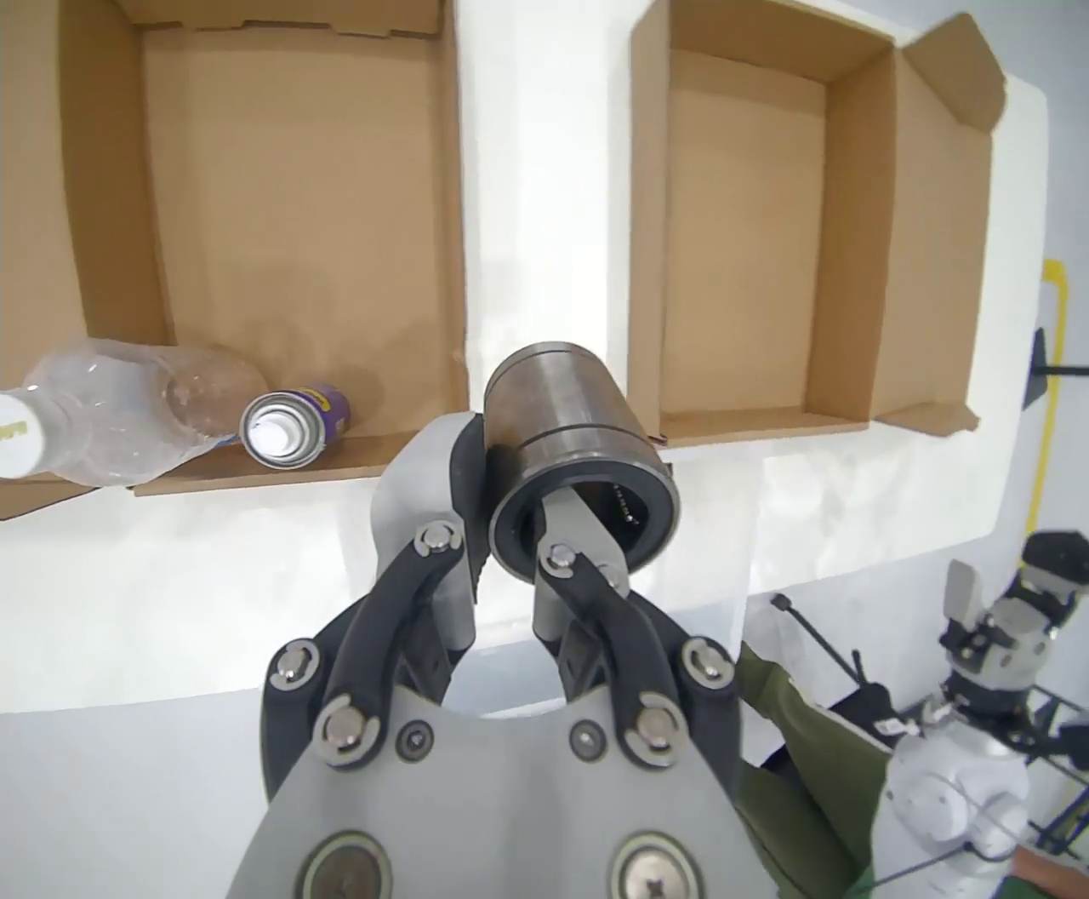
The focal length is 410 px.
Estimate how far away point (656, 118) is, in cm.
27.2
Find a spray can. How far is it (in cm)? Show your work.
Pixel: (293, 421)
Edge pixels: (291, 390), (299, 469)
Size in the image = √((299 - 291)² + (469 - 390)²) = 79 px
Real size ≈ 4.5 cm
Depth = focal length · real size / size in the image = 410 · 4.5 / 79 = 23.4 cm
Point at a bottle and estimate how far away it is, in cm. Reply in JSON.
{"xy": [111, 409], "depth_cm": 15.6}
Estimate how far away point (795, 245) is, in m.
0.369
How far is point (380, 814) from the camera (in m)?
0.051
